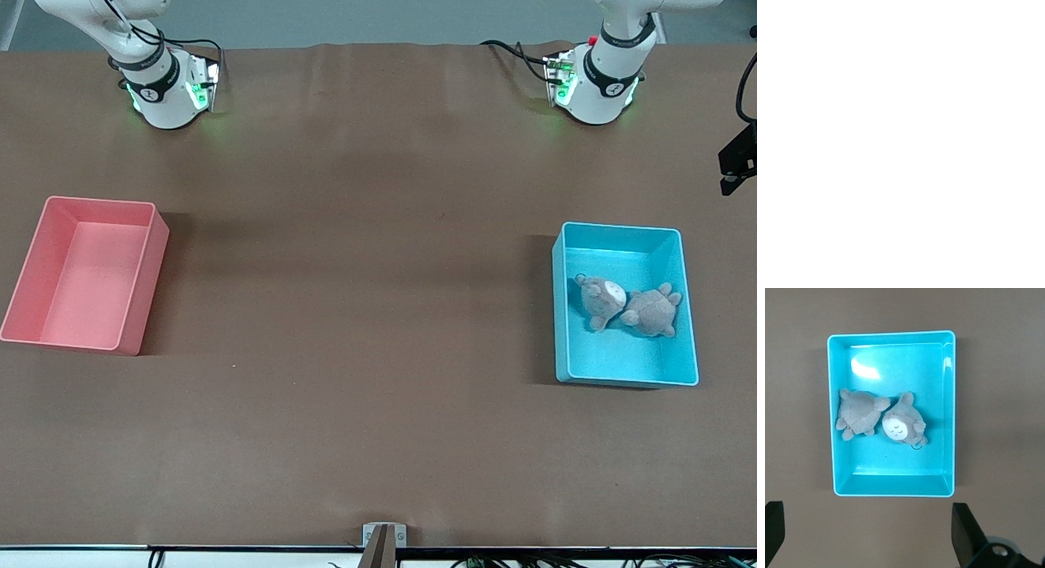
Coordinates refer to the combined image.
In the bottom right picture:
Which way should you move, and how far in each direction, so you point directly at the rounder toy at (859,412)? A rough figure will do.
left: 0.04 metres, up: 0.02 metres
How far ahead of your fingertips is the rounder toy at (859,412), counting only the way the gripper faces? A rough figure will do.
0.42 metres
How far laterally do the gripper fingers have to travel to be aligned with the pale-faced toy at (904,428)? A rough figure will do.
right: 0.05 metres
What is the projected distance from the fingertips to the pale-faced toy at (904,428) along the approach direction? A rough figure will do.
0.41 metres
